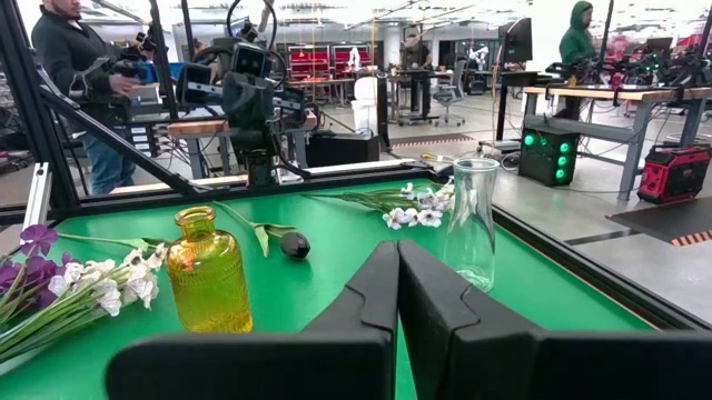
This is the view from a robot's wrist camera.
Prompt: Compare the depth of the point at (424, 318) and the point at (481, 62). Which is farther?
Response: the point at (481, 62)

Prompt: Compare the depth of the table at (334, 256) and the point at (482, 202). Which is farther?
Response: the table at (334, 256)

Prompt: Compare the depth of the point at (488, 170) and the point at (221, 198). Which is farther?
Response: the point at (221, 198)

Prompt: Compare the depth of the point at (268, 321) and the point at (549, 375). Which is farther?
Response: the point at (268, 321)

